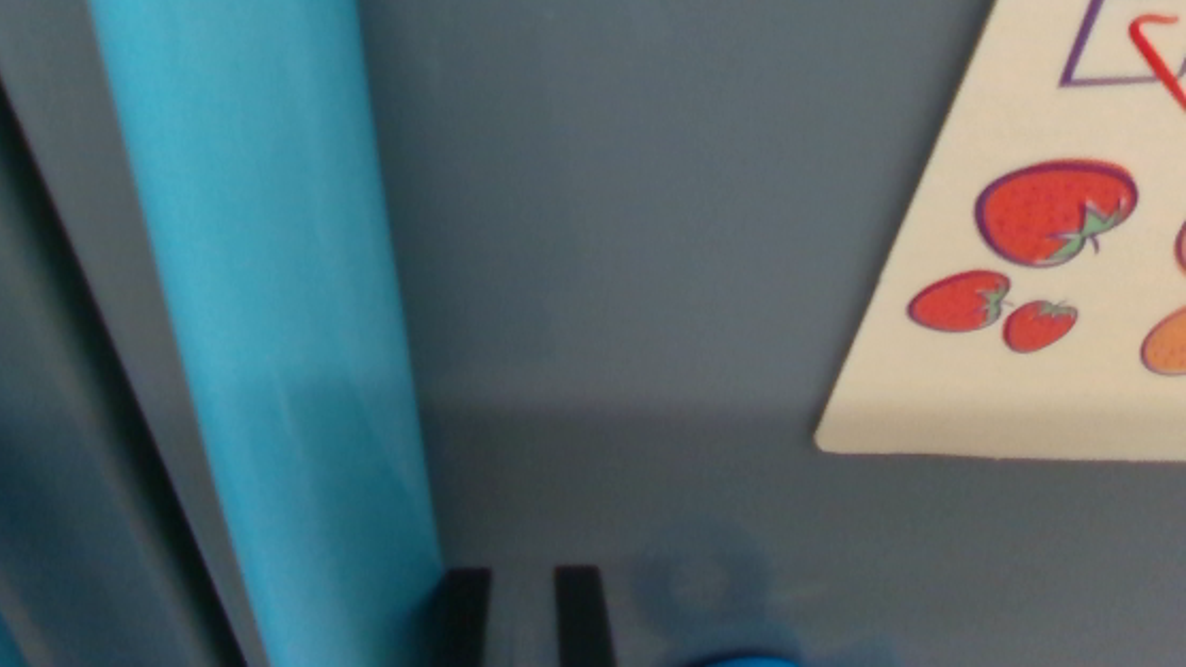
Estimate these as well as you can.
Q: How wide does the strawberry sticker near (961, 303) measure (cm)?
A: 1.0
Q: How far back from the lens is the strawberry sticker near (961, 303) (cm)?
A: 15.1
